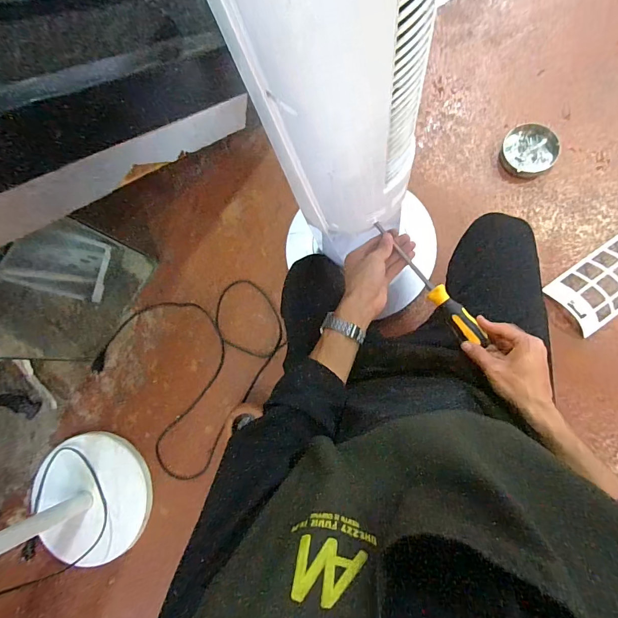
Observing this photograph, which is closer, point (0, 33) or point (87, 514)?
point (0, 33)

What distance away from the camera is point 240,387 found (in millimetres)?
871

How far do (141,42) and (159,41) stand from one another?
0.030 m

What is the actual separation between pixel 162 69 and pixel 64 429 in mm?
864

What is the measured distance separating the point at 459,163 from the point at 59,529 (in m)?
1.251

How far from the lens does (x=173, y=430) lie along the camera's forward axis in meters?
0.875

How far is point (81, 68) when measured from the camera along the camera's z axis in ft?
1.885

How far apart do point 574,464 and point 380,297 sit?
0.950 feet

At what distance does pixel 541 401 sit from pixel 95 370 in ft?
3.125

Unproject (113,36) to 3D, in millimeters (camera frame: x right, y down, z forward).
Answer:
(-304, -425, 593)

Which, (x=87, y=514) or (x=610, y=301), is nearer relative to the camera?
(x=610, y=301)

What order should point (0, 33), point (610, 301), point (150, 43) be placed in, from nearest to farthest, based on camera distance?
point (0, 33), point (150, 43), point (610, 301)

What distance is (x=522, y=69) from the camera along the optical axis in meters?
0.865

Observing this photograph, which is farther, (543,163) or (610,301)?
(543,163)

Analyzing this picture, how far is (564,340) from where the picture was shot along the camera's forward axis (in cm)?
75.1

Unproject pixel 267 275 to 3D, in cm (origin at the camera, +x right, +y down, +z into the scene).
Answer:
(-9.7, -7.9, 88.3)

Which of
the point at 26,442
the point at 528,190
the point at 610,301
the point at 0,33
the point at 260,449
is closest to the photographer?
the point at 260,449

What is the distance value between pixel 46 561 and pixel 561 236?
1451 millimetres

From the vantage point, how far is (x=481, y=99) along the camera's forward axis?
876 millimetres

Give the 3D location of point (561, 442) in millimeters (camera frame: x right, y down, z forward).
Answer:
(280, 148, 389)

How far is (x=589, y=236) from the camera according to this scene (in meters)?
0.781

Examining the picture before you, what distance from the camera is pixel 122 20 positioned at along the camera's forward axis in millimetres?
591

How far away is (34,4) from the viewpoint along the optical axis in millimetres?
503
